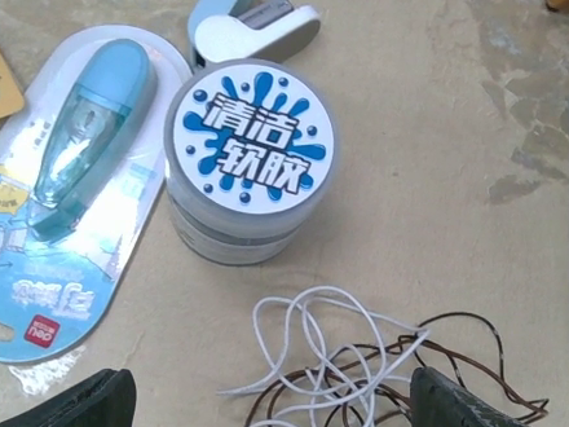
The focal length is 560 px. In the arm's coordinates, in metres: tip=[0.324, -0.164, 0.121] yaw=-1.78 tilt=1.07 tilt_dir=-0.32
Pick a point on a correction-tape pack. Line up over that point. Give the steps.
Correction-tape pack: pixel (38, 229)
Where the gripper would land: (234, 396)
Gap right in the image ≈ -0.087 m
Gap up in the image ≈ 0.068 m
Image right, in the arm's axes = (cos(yaw), sin(yaw)) = (cos(-1.78), sin(-1.78)) = (-0.208, -0.978)
Image up, in the arm's axes = (-sin(yaw), cos(yaw)) = (0.978, -0.208)
Move = gap right * image right + gap up * image up = -0.087 * (-0.208, -0.978) + 0.068 * (0.978, -0.208) = (0.085, 0.071) m
Target = tip + move = (0.324, -0.164) + (0.085, 0.071) = (0.409, -0.093) m
Distance to move = sqrt(0.085^2 + 0.071^2) = 0.111 m
Lined up before moving (within 0.02 m)? 0.111 >= 0.02, so no
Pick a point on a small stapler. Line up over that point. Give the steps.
Small stapler: pixel (265, 32)
Where the gripper would land: (234, 396)
Gap right in the image ≈ 0.006 m
Gap up in the image ≈ 0.163 m
Image right, in the arm's axes = (cos(yaw), sin(yaw)) = (cos(-1.78), sin(-1.78)) = (-0.208, -0.978)
Image up, in the arm's axes = (-sin(yaw), cos(yaw)) = (0.978, -0.208)
Move = gap right * image right + gap up * image up = 0.006 * (-0.208, -0.978) + 0.163 * (0.978, -0.208) = (0.158, -0.040) m
Target = tip + move = (0.324, -0.164) + (0.158, -0.040) = (0.482, -0.204) m
Distance to move = sqrt(0.158^2 + (-0.040)^2) = 0.163 m
Lined up before moving (within 0.02 m)? 0.163 >= 0.02, so no
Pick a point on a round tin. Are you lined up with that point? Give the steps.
Round tin: pixel (251, 139)
Where the gripper would land: (234, 396)
Gap right in the image ≈ -0.003 m
Gap up in the image ≈ 0.088 m
Image right, in the arm's axes = (cos(yaw), sin(yaw)) = (cos(-1.78), sin(-1.78)) = (-0.208, -0.978)
Image up, in the arm's axes = (-sin(yaw), cos(yaw)) = (0.978, -0.208)
Move = gap right * image right + gap up * image up = -0.003 * (-0.208, -0.978) + 0.088 * (0.978, -0.208) = (0.087, -0.015) m
Target = tip + move = (0.324, -0.164) + (0.087, -0.015) = (0.411, -0.179) m
Distance to move = sqrt(0.087^2 + (-0.015)^2) = 0.088 m
Lined up (within 0.02 m)? 0.088 >= 0.02, so no
